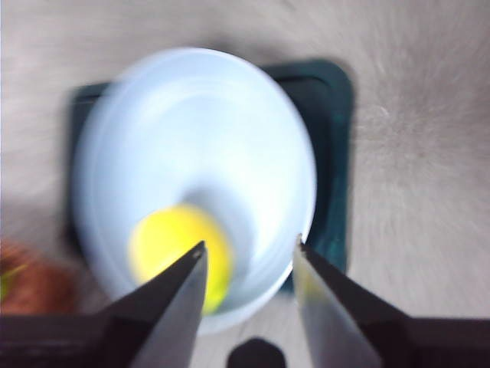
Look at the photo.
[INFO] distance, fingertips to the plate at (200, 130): 161 mm.
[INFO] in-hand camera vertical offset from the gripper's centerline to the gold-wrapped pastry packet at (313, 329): Not in view.
